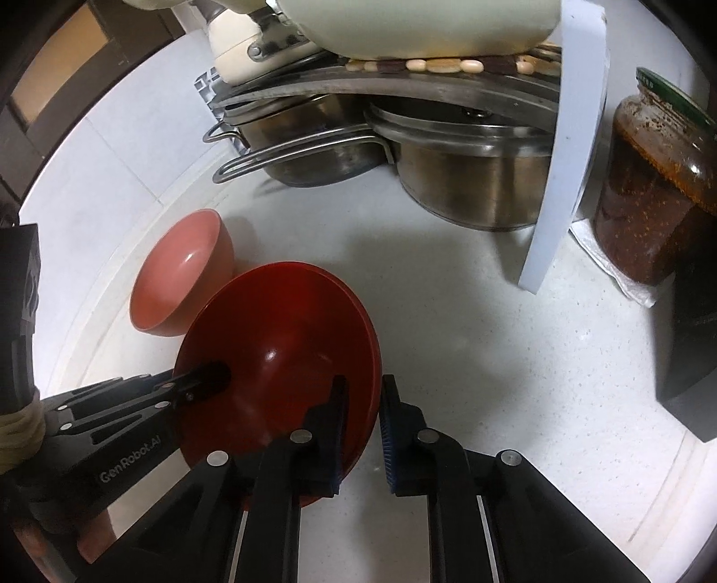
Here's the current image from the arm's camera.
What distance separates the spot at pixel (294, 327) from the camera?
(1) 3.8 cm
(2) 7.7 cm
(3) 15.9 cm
3
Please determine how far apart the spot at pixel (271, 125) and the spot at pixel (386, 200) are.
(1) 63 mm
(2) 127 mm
2
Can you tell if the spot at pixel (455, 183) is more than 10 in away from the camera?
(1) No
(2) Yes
1
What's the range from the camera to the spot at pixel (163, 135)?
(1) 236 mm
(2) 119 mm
1
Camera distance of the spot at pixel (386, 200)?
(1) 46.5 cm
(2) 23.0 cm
2
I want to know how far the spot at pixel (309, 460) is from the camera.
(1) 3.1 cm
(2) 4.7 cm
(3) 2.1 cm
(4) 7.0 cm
4
